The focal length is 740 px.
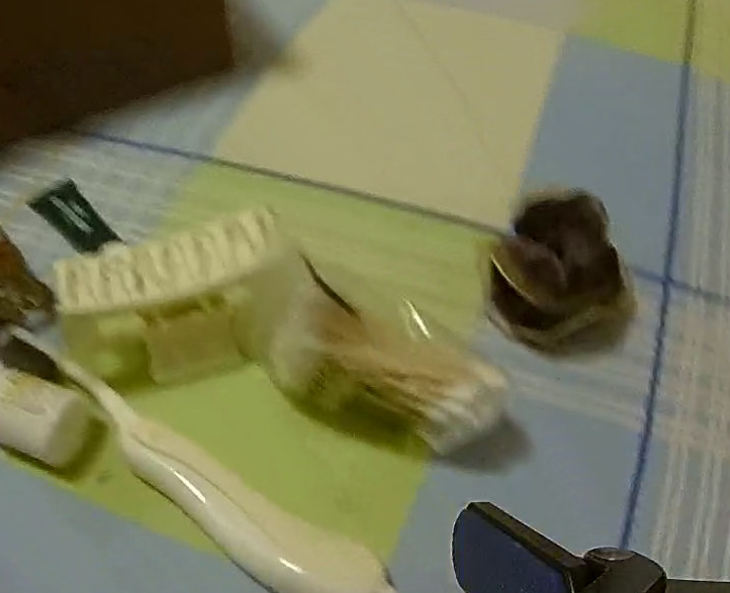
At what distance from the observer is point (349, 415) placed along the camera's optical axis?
0.277m

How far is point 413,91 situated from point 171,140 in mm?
130

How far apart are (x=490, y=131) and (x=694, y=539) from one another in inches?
8.66

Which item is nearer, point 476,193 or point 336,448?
point 336,448

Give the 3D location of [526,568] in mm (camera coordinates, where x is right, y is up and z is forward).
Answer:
(24, -39, 103)

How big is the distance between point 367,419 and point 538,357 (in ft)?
0.240

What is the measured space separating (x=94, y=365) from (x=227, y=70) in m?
0.205

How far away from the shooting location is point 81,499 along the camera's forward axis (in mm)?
251

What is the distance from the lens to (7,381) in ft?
0.830

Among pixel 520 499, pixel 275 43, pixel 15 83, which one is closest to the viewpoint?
pixel 520 499

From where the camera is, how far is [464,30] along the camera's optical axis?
0.433 m

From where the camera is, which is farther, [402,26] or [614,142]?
[402,26]

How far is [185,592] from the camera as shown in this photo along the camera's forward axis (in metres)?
0.231

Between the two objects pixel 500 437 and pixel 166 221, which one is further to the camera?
pixel 166 221

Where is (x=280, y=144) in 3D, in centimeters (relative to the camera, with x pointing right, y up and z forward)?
(-4.0, 7.4, 36.7)

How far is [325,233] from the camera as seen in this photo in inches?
12.89

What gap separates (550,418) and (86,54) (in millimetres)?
271

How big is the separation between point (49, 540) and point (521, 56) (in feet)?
1.151

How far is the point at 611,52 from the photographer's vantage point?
1.391 feet

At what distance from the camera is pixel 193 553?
241 millimetres

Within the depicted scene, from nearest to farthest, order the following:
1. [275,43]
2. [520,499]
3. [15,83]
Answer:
1. [520,499]
2. [15,83]
3. [275,43]

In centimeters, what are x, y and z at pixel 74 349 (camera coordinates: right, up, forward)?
(-10.6, -1.9, 26.4)

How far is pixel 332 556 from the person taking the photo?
0.232 meters
